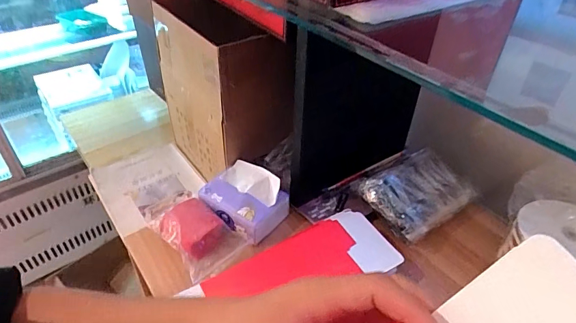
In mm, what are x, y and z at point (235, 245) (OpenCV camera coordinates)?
(-88, 143, 665)

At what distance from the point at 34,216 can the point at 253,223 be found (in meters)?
0.996

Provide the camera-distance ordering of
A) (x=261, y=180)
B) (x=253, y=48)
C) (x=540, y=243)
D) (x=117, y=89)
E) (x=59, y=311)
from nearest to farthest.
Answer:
(x=540, y=243) < (x=59, y=311) < (x=253, y=48) < (x=261, y=180) < (x=117, y=89)

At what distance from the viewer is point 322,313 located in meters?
0.203

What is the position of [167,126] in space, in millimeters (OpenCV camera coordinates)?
(-315, -92, 1029)

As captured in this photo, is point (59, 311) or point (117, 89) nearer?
point (59, 311)

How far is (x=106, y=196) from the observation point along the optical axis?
0.813 m

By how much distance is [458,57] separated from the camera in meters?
0.531

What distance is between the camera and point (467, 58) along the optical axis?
546mm

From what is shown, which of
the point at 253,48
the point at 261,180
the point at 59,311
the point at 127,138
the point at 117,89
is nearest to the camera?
the point at 59,311

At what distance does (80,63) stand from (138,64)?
21.3 centimetres

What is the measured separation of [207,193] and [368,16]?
436 millimetres

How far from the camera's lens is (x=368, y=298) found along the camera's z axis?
197 millimetres

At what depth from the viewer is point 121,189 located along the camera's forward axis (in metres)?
0.837

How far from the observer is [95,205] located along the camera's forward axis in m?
1.385

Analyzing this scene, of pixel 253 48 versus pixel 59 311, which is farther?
pixel 253 48

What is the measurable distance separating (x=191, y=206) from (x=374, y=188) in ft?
1.074

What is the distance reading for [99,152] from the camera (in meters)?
0.928

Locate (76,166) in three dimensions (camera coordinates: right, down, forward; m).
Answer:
(-0.652, 0.016, 1.210)

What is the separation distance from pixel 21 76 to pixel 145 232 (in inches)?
44.49

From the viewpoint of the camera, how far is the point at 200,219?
667mm

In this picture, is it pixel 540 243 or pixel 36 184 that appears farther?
pixel 36 184

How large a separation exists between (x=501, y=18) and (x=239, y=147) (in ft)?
1.569
